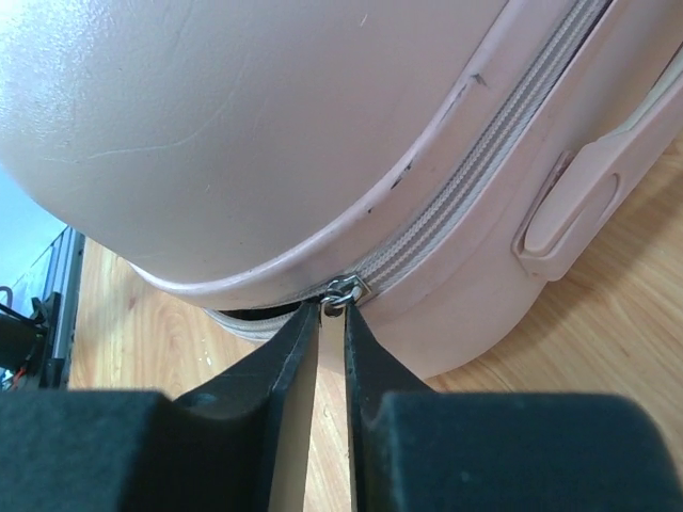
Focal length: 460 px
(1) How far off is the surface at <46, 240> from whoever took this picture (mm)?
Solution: ~863 mm
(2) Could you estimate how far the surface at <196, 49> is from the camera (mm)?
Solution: ~100 mm
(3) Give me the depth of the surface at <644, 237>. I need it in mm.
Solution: ~217 mm
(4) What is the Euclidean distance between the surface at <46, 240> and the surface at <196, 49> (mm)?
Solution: ~926 mm
